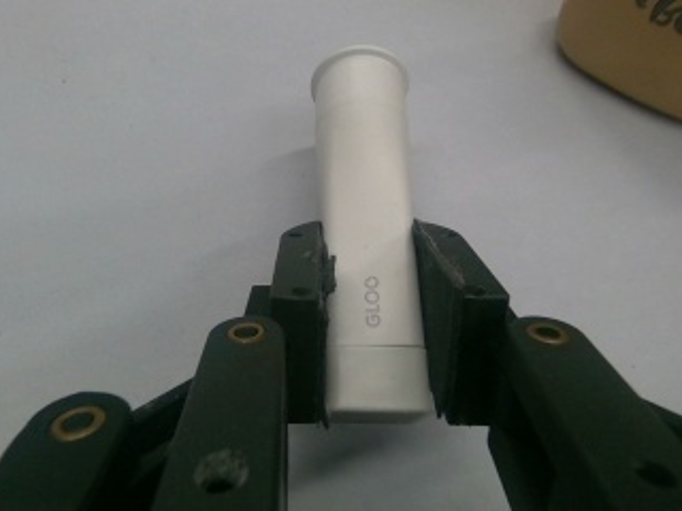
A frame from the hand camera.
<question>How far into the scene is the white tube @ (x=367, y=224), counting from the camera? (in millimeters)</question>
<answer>87 millimeters.</answer>
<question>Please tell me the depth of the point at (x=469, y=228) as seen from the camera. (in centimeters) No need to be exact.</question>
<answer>14 centimeters.</answer>
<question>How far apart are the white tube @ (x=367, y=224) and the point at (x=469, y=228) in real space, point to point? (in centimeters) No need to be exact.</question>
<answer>6 centimeters.</answer>
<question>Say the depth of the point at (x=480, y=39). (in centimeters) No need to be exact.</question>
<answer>19 centimeters.</answer>
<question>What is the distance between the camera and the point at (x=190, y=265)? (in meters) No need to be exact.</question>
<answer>0.12 meters.</answer>
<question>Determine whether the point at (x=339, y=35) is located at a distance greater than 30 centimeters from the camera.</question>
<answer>Nope.</answer>
